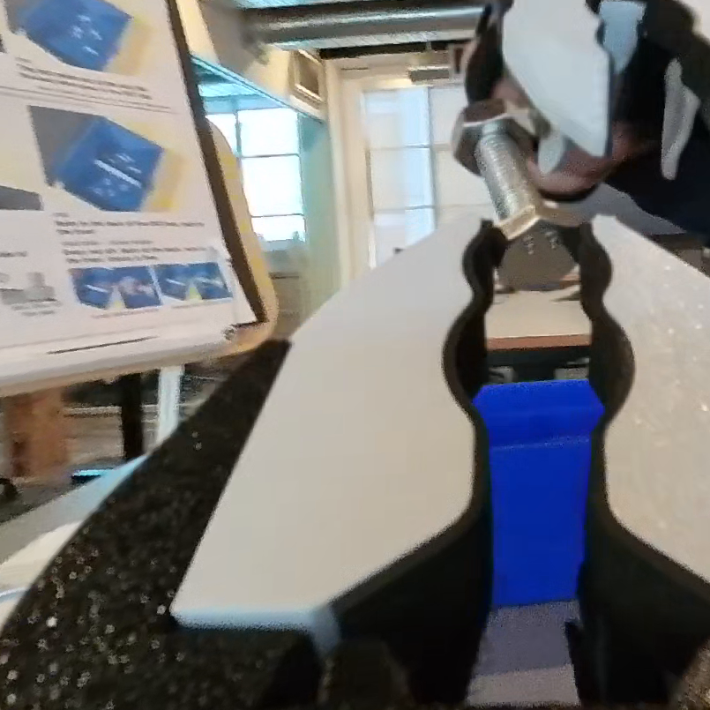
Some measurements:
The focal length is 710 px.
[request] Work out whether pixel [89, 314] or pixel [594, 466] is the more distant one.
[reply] Pixel [89, 314].
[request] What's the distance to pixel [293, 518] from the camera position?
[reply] 7.8 cm.
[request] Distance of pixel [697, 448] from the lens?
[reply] 7.4 cm.
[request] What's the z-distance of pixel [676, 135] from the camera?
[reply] 21.2 cm.
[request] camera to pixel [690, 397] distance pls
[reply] 8.0 cm.
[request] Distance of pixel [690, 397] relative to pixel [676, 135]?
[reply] 16.7 cm.
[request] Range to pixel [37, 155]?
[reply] 59.3 cm.
